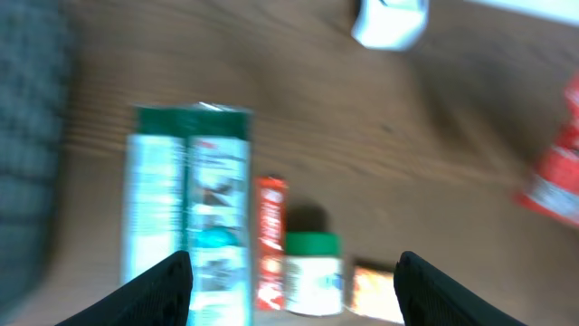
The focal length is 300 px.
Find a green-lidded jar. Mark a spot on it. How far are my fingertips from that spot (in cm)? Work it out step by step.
Where the fingertips would meet: at (288, 267), depth ≈ 9.5 cm
Green-lidded jar: at (312, 290), depth ≈ 30.2 cm
Forward = object depth − fingertip depth = 30.2 − 9.5 = 20.7 cm
Right of the fingertips ≈ 2.3 cm
Down from the fingertips ≈ 9.7 cm
Distance = √(forward² + right² + down²) = √(20.7² + 2.3² + 9.7²) = 23.0 cm
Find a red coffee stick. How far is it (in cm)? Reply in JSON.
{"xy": [270, 184], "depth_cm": 37.5}
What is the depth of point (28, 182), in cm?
25.7
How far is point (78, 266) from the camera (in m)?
0.314
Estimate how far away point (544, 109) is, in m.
0.531
